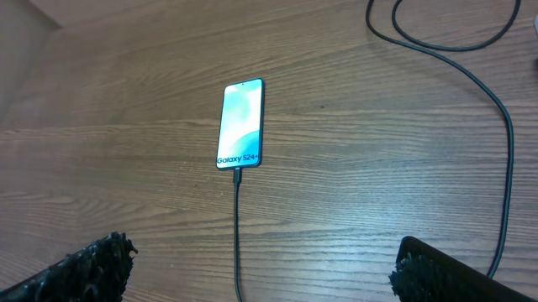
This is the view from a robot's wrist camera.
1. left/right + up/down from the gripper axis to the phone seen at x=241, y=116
left 43 millimetres, down 65 millimetres
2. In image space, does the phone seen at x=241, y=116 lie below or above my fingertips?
above
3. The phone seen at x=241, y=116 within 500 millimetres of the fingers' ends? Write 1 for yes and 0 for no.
1
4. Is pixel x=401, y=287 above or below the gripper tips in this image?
below
